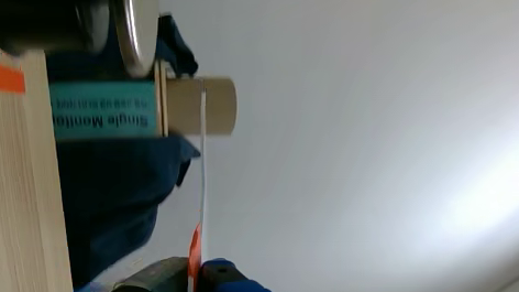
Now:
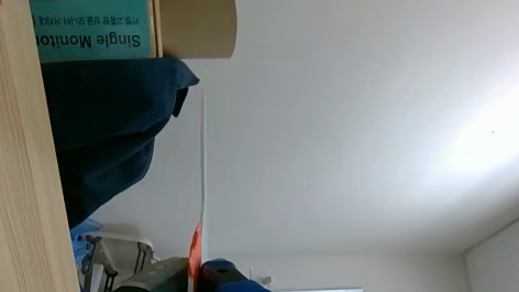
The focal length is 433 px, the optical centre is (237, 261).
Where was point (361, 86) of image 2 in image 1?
[354, 156]
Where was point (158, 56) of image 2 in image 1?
[164, 134]
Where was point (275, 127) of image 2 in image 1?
[273, 194]
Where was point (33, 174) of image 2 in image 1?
[43, 242]
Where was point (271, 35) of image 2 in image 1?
[268, 112]
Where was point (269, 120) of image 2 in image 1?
[267, 188]
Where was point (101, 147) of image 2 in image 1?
[107, 215]
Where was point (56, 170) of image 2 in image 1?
[64, 238]
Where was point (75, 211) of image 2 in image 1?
[80, 275]
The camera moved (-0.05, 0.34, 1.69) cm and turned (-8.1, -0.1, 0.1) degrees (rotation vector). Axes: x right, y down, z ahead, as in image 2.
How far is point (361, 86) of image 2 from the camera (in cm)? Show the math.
In image 1: (354, 156)
Lens distortion: small
With the camera's turn undone = (354, 156) rotated by (8.1, 0.1, -0.1) degrees = (360, 88)
Shift in y = 88 - 86 = 2 px, too small to triangulate
Depth ~ 121.4 cm
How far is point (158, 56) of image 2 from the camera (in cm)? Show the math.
In image 1: (164, 134)
Lens distortion: small
With the camera's turn undone = (164, 134) rotated by (8.1, 0.1, -0.1) degrees = (161, 64)
Shift in y = 64 - 56 = 8 px, too small to triangulate
Depth ~ 51.6 cm
